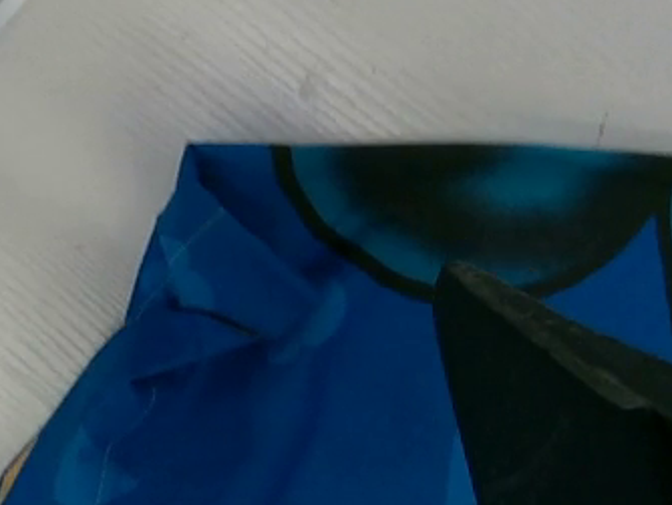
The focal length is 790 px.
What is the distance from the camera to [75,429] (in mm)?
283

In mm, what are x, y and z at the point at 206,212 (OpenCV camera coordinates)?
(-47, -14, 280)

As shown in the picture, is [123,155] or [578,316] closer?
[123,155]

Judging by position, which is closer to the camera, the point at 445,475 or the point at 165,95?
the point at 165,95

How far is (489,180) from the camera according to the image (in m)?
0.289

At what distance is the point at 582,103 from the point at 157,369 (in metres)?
0.180

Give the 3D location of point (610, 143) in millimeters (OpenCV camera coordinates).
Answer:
(97, -39, 294)

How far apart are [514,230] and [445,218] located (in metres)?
0.025

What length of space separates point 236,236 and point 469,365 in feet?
0.522

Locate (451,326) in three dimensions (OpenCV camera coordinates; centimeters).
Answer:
(2.0, 1.3, 14.4)

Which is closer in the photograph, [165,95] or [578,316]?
[165,95]

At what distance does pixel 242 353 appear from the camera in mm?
286

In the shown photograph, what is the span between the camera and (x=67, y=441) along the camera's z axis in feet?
0.930

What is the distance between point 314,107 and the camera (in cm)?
28.2

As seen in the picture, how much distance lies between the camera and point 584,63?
0.289m

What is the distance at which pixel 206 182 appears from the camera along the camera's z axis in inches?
10.97

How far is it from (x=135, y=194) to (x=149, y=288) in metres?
0.035

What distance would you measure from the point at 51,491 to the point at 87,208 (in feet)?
0.346

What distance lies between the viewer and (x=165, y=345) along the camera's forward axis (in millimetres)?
283

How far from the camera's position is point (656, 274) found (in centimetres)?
29.8

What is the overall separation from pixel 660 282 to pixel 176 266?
17.4cm
